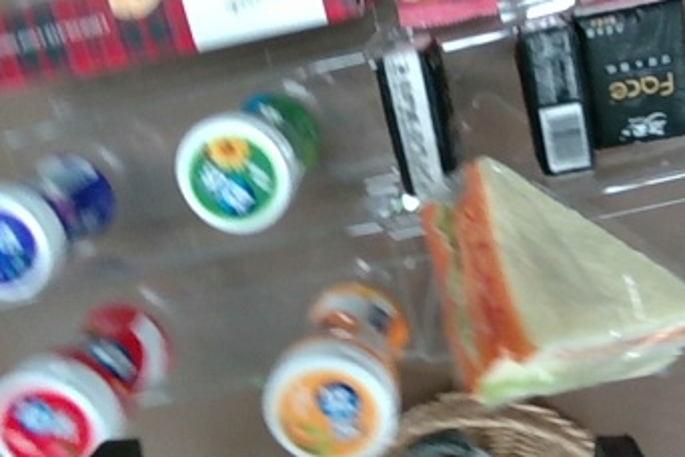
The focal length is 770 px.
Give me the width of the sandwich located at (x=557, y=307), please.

approximately 11.7 cm

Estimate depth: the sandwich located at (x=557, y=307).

approximately 30.6 cm

